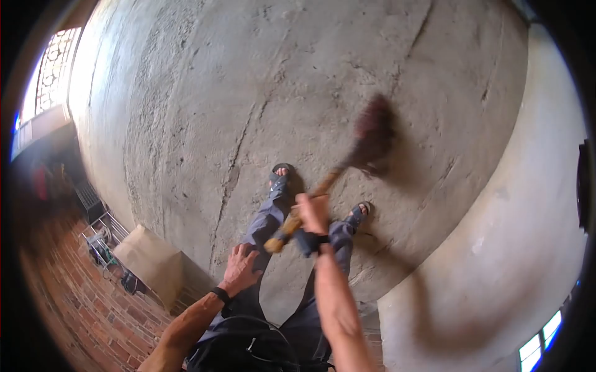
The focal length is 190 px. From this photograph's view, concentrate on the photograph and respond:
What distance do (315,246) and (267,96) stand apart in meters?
0.683

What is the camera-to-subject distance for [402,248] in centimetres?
105.1

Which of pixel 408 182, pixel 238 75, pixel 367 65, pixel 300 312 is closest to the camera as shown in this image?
pixel 300 312

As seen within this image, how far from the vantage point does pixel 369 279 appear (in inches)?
46.46

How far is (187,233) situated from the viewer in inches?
49.31

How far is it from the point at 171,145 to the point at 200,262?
0.992 meters

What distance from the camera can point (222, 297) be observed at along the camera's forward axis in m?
0.404

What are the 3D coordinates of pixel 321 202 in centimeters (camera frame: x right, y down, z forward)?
(5.2, 3.9, 49.3)

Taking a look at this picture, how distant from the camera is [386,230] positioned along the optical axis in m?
1.016

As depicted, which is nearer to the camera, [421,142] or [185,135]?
[421,142]

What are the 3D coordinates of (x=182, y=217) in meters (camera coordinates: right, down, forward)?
(-0.862, 0.214, 1.182)

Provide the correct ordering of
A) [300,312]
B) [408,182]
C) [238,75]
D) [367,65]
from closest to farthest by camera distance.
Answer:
[300,312] → [367,65] → [238,75] → [408,182]

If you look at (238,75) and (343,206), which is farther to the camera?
(343,206)

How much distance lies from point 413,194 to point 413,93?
51.9 cm

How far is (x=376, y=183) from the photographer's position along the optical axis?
0.903 metres

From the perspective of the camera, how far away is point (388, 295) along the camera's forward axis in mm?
1242

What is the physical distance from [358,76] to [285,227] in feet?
2.253

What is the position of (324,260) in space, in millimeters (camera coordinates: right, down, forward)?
(52, 159, 395)

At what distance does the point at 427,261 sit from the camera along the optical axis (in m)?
1.036

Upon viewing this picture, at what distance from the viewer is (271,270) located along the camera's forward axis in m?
1.316

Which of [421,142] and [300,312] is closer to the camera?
[300,312]

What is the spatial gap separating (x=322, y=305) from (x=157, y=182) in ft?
4.358

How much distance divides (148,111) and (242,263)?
1.145 metres
